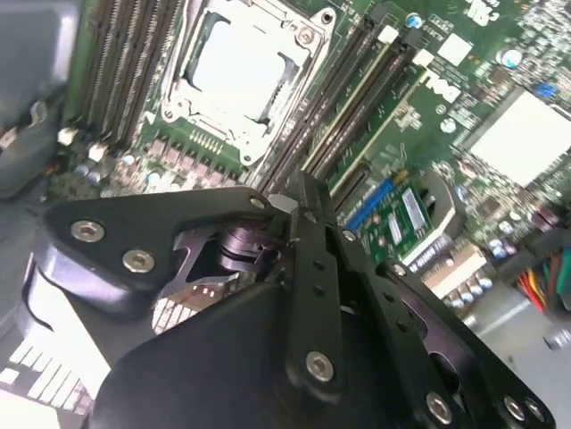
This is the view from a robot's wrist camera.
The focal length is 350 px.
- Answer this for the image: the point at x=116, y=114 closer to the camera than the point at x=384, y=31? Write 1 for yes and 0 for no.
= 0
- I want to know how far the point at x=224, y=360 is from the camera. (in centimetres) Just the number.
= 6.6
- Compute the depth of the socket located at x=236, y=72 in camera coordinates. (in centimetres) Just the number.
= 19.7
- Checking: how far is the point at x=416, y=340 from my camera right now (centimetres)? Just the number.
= 8.5
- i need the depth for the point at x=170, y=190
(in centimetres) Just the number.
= 24.8
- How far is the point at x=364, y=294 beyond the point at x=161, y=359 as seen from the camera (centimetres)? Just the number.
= 3.8
